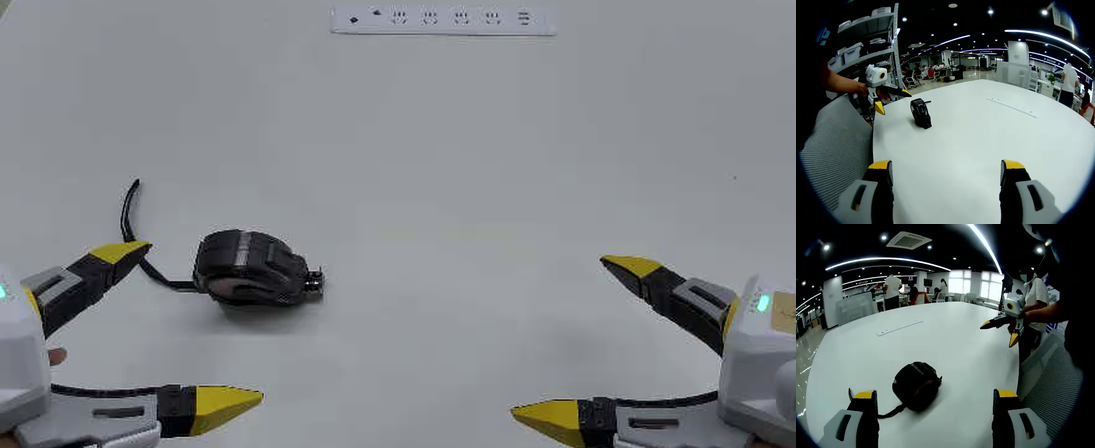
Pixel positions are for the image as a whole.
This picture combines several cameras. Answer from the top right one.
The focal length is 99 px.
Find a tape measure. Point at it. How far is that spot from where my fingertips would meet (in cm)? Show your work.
Where the fingertips would meet: at (950, 160), depth ≈ 12.5 cm
Tape measure: at (921, 113), depth ≈ 31.7 cm
Forward = object depth - fingertip depth = 31.7 - 12.5 = 19.2 cm
Right of the fingertips ≈ -9.2 cm
Down from the fingertips ≈ -6.9 cm
Total distance = sqrt(forward^2 + right^2 + down^2) = sqrt(19.2^2 + (-9.2)^2 + (-6.9)^2) = 22.4 cm
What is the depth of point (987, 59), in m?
5.175
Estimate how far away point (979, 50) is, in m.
5.177
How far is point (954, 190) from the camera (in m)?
0.143
